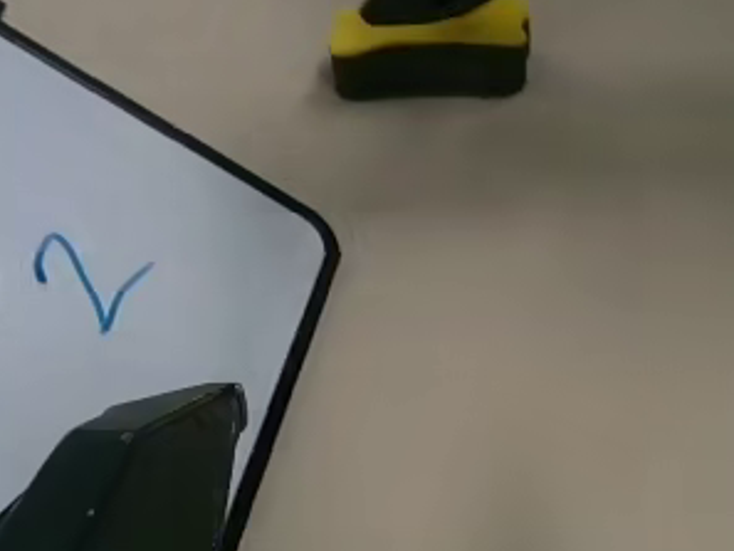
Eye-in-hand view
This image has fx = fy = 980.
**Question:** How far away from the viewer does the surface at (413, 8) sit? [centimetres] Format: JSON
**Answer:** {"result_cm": 29.0}

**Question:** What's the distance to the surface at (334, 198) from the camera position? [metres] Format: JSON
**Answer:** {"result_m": 0.325}

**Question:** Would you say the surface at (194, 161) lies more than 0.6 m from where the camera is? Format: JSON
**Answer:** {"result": false}

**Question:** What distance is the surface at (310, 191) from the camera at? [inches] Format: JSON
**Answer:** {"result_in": 13.0}

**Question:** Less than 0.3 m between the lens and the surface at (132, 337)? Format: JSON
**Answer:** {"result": true}

